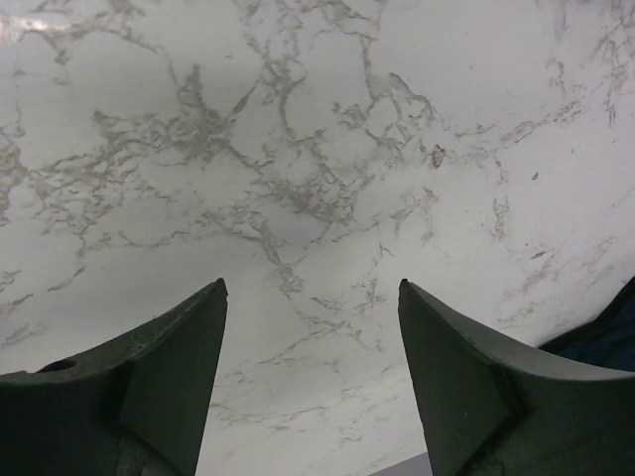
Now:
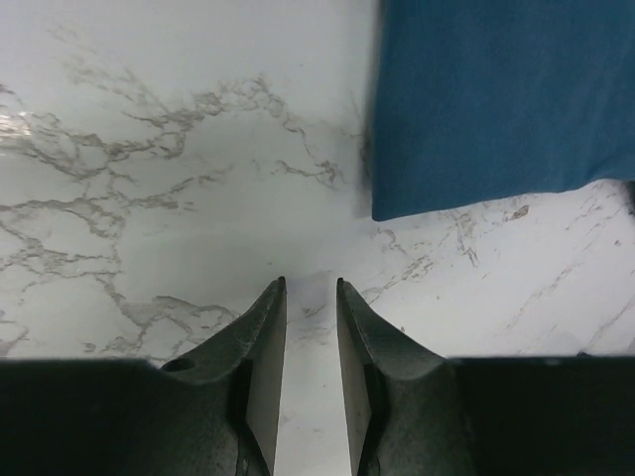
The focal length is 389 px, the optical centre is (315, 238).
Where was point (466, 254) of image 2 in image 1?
[608, 111]
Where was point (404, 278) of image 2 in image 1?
[555, 119]
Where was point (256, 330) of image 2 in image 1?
on the gripper
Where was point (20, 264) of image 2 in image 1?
[321, 9]
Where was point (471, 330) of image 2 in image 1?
[584, 198]
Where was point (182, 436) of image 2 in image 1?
on the gripper
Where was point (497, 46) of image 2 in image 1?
out of view
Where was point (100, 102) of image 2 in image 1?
out of view
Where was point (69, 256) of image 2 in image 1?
[351, 12]
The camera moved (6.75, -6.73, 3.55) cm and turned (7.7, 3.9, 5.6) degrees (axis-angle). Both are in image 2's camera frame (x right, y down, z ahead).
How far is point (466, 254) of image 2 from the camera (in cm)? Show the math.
Match in image 1: (608, 111)
Lens distortion: small
With the camera's turn undone = (608, 111) rotated by (-7.7, -3.9, -5.6) degrees = (549, 147)
Disparity in y = 147 − 254 = -107 px
Pixels from centre = 147 − 238 = -91 px
Depth = (focal length × move down − pixels from centre × move ahead) / disparity = (389 × (-6.73) − (-91) × 3.55) / (-107) = (-2617.97 − (-323.05)) / (-107) = -2294.92 / (-107) = 21.4 cm
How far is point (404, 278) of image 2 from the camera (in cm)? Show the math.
Match in image 1: (555, 119)
Lens distortion: small
With the camera's turn undone = (555, 119) rotated by (-7.7, -3.9, -5.6) degrees = (503, 158)
Disparity in y = 158 − 278 = -120 px
Pixels from centre = 158 − 238 = -80 px
Depth = (focal length × move down − pixels from centre × move ahead) / disparity = (389 × (-6.73) − (-80) × 3.55) / (-120) = (-2617.97 − (-284)) / (-120) = -2333.97 / (-120) = 19.4 cm
